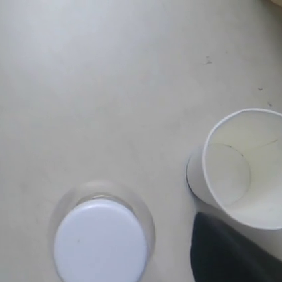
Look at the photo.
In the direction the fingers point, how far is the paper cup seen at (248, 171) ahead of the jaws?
0.157 m
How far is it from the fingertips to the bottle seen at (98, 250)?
0.017 m
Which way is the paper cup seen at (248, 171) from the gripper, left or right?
right
